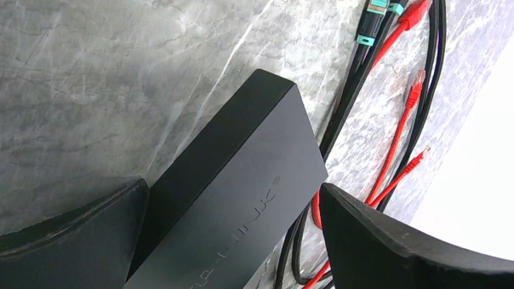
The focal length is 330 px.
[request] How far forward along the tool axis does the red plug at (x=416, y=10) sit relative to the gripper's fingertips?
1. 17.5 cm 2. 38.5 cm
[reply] 1
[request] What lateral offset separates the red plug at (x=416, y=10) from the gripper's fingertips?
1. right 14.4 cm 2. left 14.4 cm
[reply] 1
